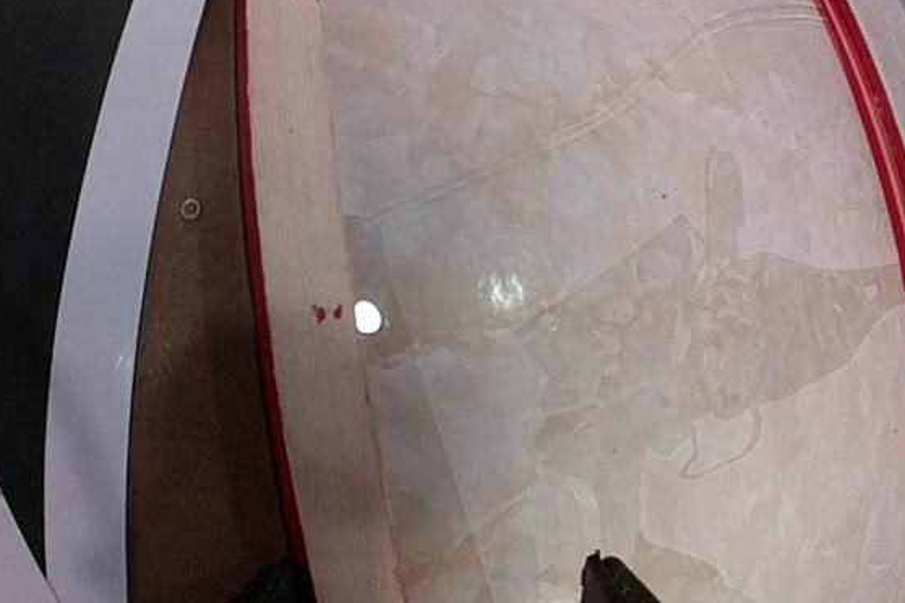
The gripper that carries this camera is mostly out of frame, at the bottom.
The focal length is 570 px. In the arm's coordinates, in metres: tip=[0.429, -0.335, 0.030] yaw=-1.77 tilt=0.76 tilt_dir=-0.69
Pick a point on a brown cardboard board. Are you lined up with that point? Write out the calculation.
Brown cardboard board: pixel (203, 402)
Spot straight below the gripper: (402, 566)
Gap right in the picture ≈ -0.039 m
Gap up in the picture ≈ 0.034 m
Picture right, in the arm's axes = (cos(yaw), sin(yaw)) = (cos(-1.77), sin(-1.77)) = (-0.198, -0.980)
Picture up, in the arm's axes = (-sin(yaw), cos(yaw)) = (0.980, -0.198)
Move = gap right * picture right + gap up * picture up = -0.039 * (-0.198, -0.980) + 0.034 * (0.980, -0.198) = (0.041, 0.031) m
Goal = tip + move = (0.429, -0.335) + (0.041, 0.031) = (0.470, -0.304) m
Distance to move = sqrt(0.041^2 + 0.031^2) = 0.051 m
Lined up (within 0.02 m)? 0.051 >= 0.02, so no
